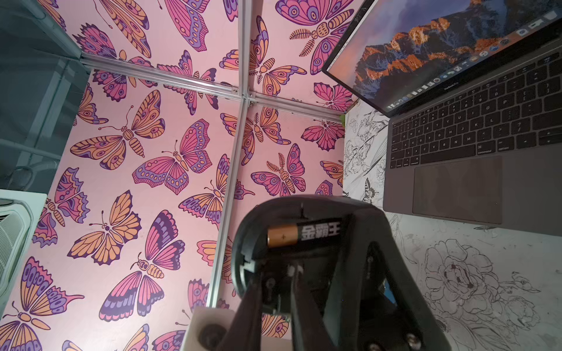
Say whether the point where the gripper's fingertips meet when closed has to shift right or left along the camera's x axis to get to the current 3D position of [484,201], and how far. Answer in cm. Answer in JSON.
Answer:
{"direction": "right", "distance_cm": 28.8}

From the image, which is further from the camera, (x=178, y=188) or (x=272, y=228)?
(x=178, y=188)

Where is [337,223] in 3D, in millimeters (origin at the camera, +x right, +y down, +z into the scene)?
(33, 26, 106)

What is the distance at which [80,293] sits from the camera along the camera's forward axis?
57.7 centimetres

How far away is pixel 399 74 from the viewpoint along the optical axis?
14.53 inches

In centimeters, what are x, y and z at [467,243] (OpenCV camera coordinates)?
(28.5, 9.9, 29.3)

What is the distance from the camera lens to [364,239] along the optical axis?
0.101m

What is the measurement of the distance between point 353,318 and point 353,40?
1.324 ft

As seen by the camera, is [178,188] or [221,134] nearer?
[178,188]

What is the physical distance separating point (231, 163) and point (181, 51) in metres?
0.355

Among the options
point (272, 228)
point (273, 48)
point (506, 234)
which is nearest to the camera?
point (272, 228)

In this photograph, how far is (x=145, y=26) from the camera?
537mm

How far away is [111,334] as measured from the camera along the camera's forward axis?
1.866ft

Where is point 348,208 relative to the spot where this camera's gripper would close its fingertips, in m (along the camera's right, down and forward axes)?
(0.038, -0.032, 0.011)

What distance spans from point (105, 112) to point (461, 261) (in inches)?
39.25

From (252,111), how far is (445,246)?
66.3cm

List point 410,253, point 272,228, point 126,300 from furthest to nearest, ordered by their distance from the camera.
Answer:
1. point 126,300
2. point 410,253
3. point 272,228

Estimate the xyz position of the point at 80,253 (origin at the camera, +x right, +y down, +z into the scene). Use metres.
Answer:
(-0.592, 0.229, 0.596)

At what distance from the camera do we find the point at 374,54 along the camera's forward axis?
361 millimetres

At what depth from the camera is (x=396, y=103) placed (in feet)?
1.429

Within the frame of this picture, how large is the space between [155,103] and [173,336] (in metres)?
0.709

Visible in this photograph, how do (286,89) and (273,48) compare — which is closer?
(273,48)

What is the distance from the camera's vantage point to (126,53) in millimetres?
644

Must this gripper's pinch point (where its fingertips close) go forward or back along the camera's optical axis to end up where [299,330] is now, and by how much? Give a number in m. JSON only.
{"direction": "back", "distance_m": 0.030}

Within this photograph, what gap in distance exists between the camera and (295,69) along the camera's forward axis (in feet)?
2.011

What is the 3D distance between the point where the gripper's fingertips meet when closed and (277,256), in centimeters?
1.2

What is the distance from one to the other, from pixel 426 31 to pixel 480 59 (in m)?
0.085
